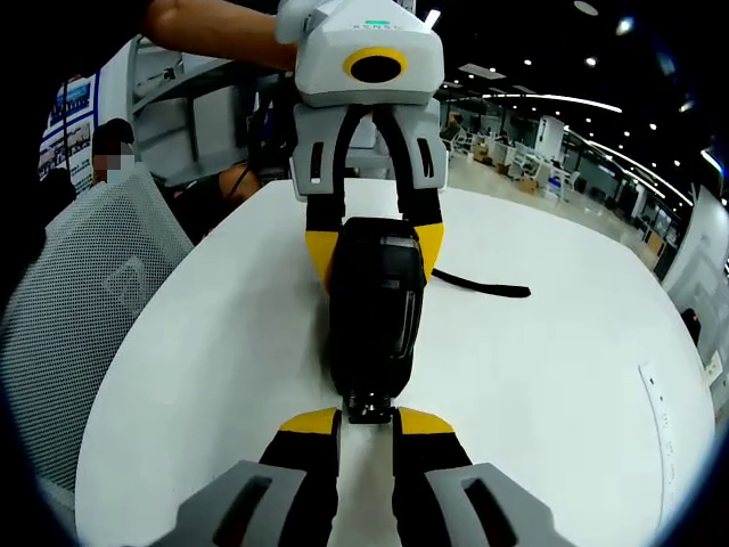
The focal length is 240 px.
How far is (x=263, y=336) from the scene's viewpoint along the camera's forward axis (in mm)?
171

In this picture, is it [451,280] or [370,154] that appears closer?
[451,280]

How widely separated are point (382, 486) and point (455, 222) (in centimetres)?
33.9

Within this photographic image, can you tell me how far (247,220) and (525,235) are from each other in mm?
447

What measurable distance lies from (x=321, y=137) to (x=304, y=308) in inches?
5.21

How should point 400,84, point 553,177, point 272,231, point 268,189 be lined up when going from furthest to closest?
point 553,177 > point 268,189 > point 272,231 > point 400,84

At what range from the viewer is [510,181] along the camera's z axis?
3621mm

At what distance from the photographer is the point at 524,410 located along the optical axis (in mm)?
130

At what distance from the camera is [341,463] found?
0.357 feet

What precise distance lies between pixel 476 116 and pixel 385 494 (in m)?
6.09

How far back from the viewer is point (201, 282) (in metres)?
0.21

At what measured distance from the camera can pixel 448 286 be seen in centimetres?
22.4

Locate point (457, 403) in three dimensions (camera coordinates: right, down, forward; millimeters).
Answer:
(58, 73, 138)

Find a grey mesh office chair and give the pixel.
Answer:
(80, 320)

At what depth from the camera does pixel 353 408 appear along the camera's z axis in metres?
0.12

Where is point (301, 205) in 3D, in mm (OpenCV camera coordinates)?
(-107, -137, 358)

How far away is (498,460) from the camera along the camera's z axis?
0.347 feet

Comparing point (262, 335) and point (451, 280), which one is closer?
point (262, 335)
